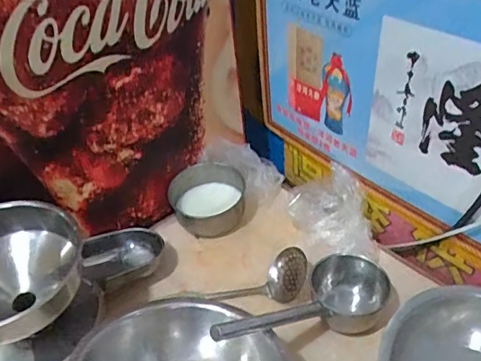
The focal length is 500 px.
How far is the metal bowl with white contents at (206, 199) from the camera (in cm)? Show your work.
Edges: (168, 199), (244, 199)
Physical size: about 17.3 cm
Size in the image = 244 - 168 = 76 px
Distance from the camera = focal length * physical size / size in the image = 500 * 17.3 / 76 = 113.8 cm
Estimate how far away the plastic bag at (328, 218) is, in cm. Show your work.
Edges: (333, 163), (333, 253)
Physical size: about 19.1 cm
Size in the image = 253 - 163 = 90 px
Distance from the camera = focal length * physical size / size in the image = 500 * 19.1 / 90 = 106.1 cm
